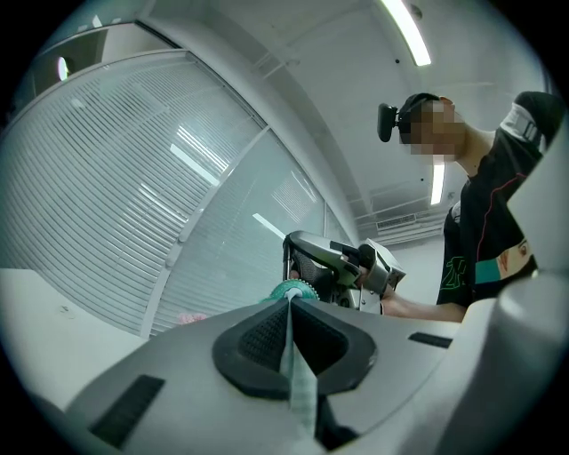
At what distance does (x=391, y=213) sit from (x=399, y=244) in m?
0.792

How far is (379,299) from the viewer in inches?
5.22

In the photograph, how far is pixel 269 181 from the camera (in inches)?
36.65

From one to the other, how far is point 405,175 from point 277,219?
9.020 ft

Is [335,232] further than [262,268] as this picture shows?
Yes

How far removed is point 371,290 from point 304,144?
192.4cm

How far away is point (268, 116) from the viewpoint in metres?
1.073

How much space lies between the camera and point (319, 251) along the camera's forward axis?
17.4cm

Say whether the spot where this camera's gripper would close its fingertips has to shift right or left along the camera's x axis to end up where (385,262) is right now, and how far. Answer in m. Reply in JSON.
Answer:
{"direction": "right", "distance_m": 0.124}

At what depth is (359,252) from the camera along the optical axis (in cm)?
18.3

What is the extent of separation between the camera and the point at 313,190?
4.934ft

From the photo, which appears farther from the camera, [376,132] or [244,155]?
[376,132]

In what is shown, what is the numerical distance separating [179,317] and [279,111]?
6.548ft

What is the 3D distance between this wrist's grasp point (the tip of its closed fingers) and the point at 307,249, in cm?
7.7

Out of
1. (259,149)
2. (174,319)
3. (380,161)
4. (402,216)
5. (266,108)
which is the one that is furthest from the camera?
(402,216)

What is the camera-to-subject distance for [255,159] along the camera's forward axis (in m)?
0.861

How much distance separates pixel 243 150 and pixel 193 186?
0.438m

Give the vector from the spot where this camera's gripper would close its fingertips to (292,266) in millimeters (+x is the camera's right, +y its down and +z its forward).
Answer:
(1, 1, 87)

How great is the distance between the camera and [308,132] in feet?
6.200

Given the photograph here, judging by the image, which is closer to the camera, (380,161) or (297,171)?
(297,171)

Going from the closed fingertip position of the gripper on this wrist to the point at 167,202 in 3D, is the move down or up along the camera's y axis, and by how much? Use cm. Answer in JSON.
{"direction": "up", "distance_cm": 16.0}

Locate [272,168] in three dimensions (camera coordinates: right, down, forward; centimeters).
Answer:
(-11.3, -48.5, 99.2)

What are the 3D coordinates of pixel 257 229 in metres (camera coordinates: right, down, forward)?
(-0.168, -0.002, 0.754)

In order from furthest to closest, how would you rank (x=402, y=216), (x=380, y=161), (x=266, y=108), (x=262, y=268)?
(x=402, y=216) > (x=380, y=161) > (x=266, y=108) > (x=262, y=268)

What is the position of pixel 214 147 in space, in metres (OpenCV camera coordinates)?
(-0.396, -0.457, 0.615)

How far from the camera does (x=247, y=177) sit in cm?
77.3

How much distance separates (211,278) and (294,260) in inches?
18.28
